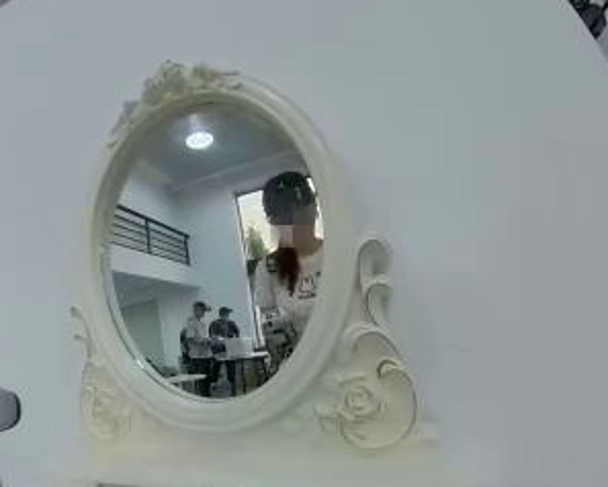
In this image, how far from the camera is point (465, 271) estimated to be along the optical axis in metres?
0.457

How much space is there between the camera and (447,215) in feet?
1.573

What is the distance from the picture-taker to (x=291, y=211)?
0.527 meters

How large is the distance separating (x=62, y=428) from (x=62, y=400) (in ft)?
0.268

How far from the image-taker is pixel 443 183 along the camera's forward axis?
493 mm

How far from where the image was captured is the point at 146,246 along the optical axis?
22.43 inches

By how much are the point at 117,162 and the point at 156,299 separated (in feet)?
0.996

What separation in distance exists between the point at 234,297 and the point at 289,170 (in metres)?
0.232

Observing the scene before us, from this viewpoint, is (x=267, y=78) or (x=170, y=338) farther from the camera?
(x=267, y=78)

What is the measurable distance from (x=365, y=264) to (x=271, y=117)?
28.9 centimetres

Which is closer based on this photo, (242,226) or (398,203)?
(398,203)

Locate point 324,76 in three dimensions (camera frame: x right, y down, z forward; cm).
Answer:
(4.4, -29.2, 56.0)

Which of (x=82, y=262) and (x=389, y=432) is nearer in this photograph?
(x=389, y=432)

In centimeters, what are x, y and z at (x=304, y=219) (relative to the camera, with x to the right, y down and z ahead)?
(0.0, -3.8, 51.9)

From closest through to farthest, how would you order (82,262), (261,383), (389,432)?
(389,432), (261,383), (82,262)

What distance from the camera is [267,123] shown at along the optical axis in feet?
1.834

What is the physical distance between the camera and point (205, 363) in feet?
1.627

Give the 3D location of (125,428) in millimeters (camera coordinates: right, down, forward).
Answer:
(-340, 350, 457)

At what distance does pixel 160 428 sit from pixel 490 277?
0.605 meters

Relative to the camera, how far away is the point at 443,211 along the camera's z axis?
1.581 feet

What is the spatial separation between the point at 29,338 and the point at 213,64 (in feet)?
2.622

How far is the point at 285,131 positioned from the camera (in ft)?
1.722

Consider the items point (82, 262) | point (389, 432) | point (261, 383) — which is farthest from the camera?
point (82, 262)
